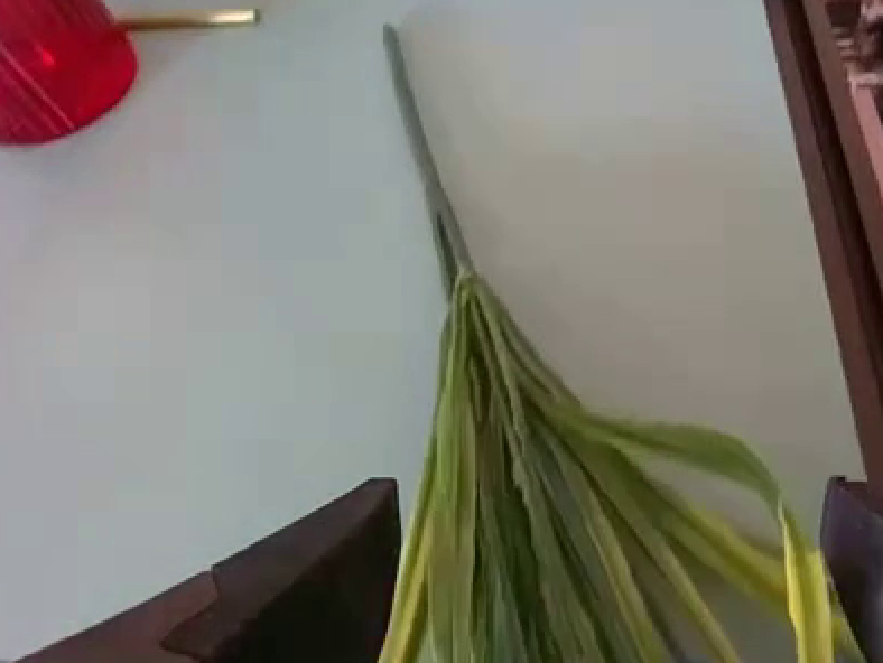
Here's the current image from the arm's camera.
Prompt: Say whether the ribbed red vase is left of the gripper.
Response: yes

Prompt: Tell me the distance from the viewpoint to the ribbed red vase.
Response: 20.7 cm

